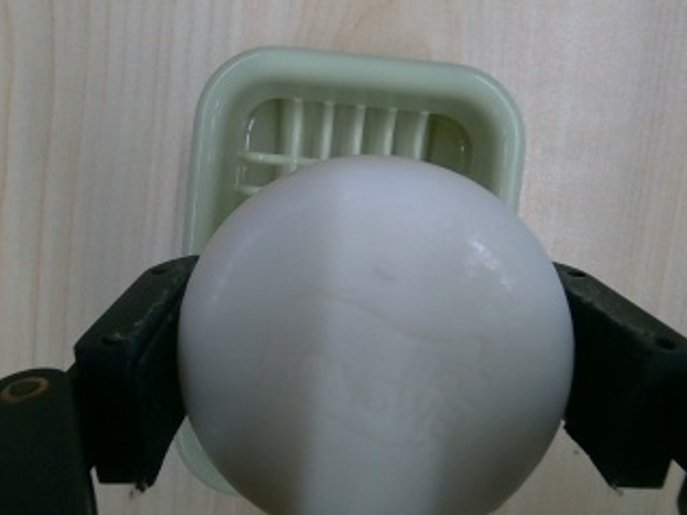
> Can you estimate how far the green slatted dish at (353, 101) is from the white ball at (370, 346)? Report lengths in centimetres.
8 centimetres.
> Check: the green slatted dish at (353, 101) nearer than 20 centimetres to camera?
Yes.
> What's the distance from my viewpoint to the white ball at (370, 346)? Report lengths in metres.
0.07 metres.
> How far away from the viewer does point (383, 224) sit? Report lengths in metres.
0.07 metres.
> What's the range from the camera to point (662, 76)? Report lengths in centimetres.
15 centimetres.
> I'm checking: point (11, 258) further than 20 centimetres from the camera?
No.
